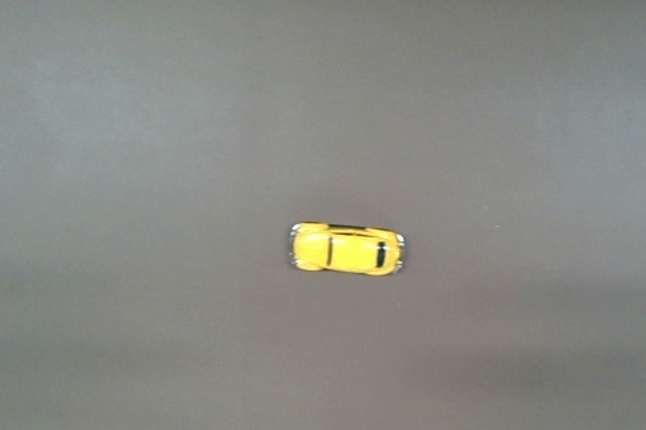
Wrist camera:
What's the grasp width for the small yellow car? 1.8 inches
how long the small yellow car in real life 4.5 inches
